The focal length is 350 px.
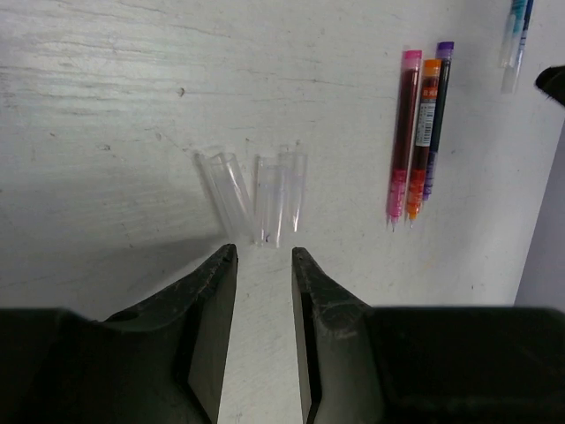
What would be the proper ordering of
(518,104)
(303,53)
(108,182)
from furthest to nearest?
(518,104) → (303,53) → (108,182)

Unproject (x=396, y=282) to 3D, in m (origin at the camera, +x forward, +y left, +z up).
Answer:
(0.297, -0.104, -0.057)

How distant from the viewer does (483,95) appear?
0.316m

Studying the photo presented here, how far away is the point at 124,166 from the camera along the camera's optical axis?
12.3 cm

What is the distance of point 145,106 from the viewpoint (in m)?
0.122

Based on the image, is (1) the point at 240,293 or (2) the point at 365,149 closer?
(1) the point at 240,293

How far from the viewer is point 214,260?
0.407ft

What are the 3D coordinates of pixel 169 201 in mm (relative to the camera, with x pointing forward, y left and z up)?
(138, 43, 5)

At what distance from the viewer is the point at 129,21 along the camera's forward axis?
0.366 ft

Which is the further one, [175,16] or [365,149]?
[365,149]

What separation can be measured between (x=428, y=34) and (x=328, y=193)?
0.432 ft

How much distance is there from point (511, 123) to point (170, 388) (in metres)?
0.455

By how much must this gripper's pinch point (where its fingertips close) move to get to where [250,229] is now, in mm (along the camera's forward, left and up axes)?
(20, 7, 10)

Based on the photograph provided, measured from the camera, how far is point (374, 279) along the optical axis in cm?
26.8

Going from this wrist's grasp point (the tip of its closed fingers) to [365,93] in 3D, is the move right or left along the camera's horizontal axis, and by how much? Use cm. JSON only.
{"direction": "right", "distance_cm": 5.8}

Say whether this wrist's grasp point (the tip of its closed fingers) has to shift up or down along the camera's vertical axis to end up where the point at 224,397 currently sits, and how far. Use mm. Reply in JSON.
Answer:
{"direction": "down", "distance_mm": 84}

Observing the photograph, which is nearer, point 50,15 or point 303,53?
point 50,15

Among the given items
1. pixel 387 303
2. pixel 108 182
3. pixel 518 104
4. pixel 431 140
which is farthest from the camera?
pixel 518 104

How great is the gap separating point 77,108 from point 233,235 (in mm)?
82

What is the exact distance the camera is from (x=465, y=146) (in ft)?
1.049

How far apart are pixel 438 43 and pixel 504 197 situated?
29.1cm

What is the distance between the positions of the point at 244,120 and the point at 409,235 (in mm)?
195

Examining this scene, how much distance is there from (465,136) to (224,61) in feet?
0.859

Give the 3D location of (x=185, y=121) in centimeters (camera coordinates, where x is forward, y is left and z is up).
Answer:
(13.4, 3.5, 3.6)

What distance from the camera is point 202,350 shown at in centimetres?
8.1

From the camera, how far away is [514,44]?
1.081 feet

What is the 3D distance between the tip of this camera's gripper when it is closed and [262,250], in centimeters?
3.0
